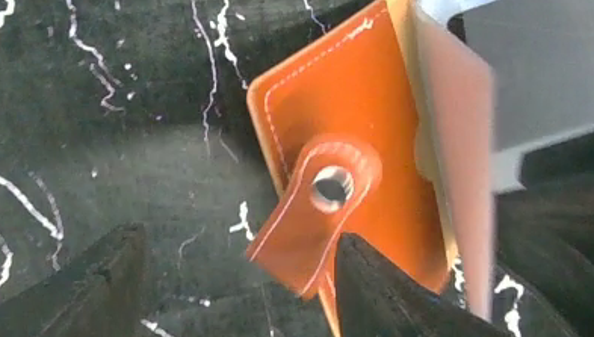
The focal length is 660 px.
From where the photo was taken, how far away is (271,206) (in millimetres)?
229

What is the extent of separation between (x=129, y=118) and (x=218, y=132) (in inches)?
1.14

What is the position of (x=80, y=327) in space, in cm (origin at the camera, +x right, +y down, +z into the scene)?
(-3.2, 2.3, 9.3)

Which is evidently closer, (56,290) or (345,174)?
(56,290)

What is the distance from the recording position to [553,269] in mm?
167

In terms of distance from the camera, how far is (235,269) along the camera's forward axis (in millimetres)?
237

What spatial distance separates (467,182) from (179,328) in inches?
4.78

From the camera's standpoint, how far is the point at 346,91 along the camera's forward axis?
0.204 meters

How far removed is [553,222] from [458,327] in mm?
79

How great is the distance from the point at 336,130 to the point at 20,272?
0.386ft

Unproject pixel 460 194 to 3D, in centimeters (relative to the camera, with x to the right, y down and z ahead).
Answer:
(4.7, 0.7, 19.4)

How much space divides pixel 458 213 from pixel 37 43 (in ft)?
0.438

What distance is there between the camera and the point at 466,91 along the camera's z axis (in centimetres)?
17.8

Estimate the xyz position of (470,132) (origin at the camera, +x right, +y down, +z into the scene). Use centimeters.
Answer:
(4.6, -1.0, 18.0)

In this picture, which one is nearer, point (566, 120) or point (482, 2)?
point (482, 2)

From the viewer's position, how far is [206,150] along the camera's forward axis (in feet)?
0.702

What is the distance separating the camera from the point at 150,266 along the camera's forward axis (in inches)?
8.99

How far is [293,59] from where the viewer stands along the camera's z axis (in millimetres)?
199

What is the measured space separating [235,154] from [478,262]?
3.28 inches

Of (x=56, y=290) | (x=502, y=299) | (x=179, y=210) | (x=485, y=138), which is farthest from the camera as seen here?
(x=502, y=299)

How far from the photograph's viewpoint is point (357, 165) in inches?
7.95

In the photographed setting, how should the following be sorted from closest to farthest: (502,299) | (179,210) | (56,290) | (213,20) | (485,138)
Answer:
(56,290), (485,138), (213,20), (179,210), (502,299)

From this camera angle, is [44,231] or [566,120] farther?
[566,120]
